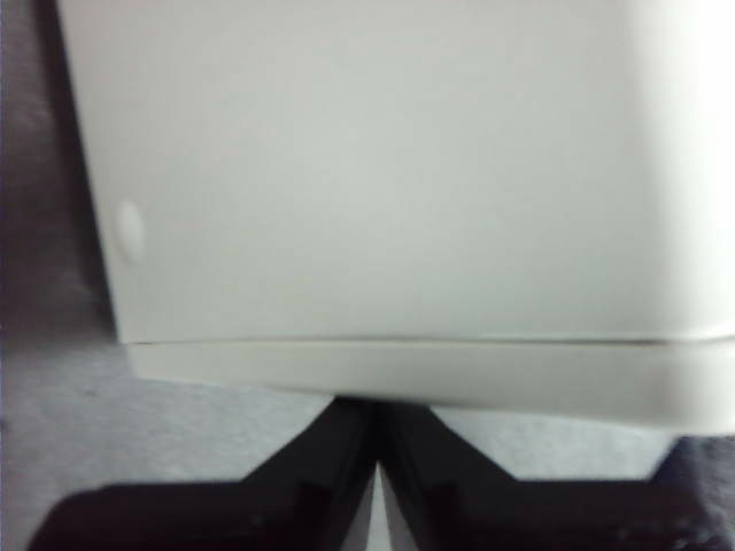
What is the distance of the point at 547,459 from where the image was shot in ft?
1.48

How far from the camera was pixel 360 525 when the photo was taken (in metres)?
0.10

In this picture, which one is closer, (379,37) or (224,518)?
(224,518)

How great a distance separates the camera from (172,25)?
12.3cm

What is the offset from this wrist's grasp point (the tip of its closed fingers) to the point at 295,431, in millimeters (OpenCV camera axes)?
(-42, 50, 143)

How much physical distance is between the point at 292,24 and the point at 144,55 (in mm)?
59

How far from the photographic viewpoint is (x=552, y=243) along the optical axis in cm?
7.0

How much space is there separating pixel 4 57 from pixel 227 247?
144 millimetres

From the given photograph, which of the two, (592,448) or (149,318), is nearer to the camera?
(149,318)

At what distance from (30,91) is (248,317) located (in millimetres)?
149

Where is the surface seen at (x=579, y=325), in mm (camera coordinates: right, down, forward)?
(27, 7, 70)

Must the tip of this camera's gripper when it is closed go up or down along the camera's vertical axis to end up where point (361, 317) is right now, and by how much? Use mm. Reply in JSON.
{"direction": "up", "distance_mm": 22}

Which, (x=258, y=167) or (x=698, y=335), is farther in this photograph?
(x=258, y=167)

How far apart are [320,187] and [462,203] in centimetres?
3.1

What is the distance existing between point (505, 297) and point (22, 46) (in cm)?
21.3

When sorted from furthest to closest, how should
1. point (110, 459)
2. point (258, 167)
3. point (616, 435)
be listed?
point (616, 435) → point (110, 459) → point (258, 167)

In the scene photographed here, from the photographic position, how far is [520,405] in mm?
78

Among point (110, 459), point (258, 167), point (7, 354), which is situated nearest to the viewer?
point (258, 167)

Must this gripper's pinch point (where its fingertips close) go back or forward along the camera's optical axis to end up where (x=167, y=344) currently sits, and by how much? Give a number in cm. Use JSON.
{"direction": "forward", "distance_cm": 2.6}

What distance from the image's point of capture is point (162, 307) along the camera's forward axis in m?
0.15

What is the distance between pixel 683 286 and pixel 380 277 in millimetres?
46

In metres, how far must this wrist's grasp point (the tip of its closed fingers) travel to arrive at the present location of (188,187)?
0.07

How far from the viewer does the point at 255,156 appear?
0.11m

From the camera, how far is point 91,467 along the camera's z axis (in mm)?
197

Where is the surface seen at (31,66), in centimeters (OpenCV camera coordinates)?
(-13.0, -8.0, 19.7)

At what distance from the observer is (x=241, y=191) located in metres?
0.12

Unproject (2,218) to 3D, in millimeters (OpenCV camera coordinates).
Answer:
(-132, -20, 185)
